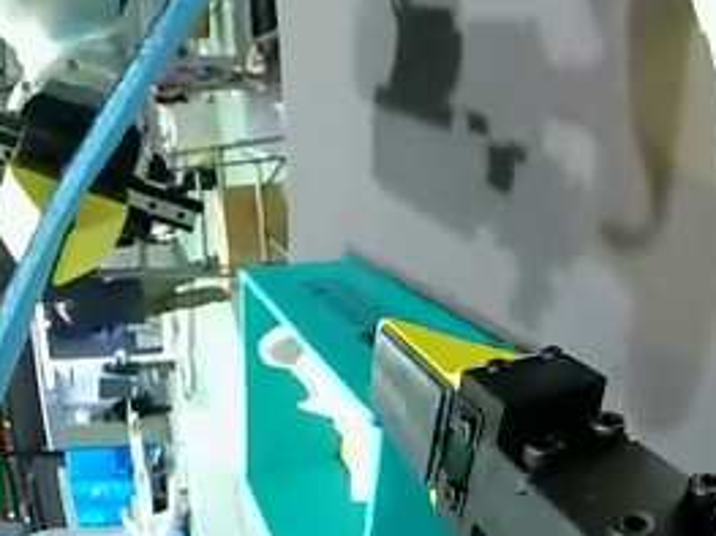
How far are the surface at (347, 330) and the surface at (665, 216) from each other? [centimeters] Tell me briefly. -> Close to 27.9 cm.
Distance between the surface at (298, 156) and the surface at (50, 137) please
[centimeters] Tell me briefly. -> Looks like 63.7 cm.
what is distance of the surface at (619, 74) to the camera
[centimeters] Tell me briefly. -> Somewhere near 30.3 cm.
Check whether the distance from the camera to the surface at (50, 137) is below 52 cm. (yes/no) -> Yes.
What's the camera depth reading for the surface at (197, 134)? [centimeters] Tell me briefly. -> I'd estimate 373.2 cm.
